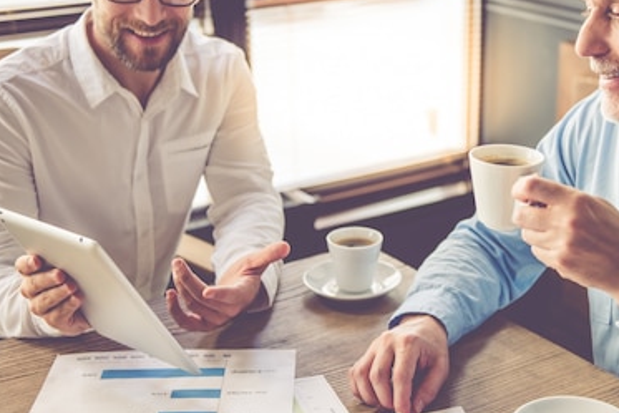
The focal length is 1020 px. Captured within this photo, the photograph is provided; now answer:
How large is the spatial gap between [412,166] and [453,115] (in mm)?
240

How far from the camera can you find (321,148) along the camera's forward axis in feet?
10.3

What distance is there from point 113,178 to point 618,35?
40.3 inches

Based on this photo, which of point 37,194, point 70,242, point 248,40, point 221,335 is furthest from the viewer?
point 248,40

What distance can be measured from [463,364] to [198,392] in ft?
1.22

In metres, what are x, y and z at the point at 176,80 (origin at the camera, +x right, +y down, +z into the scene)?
(-0.26, -0.25, 2.05)

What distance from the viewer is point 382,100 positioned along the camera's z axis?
3.22 meters

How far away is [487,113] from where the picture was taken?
133 inches

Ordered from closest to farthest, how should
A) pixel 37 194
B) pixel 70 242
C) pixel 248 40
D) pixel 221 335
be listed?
pixel 70 242, pixel 221 335, pixel 37 194, pixel 248 40

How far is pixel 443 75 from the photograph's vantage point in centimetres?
333

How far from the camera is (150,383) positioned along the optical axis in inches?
55.7

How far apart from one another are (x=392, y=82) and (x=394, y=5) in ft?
0.80

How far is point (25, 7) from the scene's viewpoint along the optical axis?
255cm

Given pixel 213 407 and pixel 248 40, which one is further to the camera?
pixel 248 40

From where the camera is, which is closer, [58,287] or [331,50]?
[58,287]

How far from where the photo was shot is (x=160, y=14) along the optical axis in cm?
191

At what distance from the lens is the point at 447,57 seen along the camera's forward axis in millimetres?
3310

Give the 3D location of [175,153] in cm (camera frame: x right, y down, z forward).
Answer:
(-27, -11, 208)

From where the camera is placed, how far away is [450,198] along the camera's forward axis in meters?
3.29

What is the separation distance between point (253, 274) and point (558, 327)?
166 centimetres

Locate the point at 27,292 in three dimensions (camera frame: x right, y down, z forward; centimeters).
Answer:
(-39, 12, 146)

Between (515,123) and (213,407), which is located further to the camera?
(515,123)

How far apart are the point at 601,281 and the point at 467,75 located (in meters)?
2.23
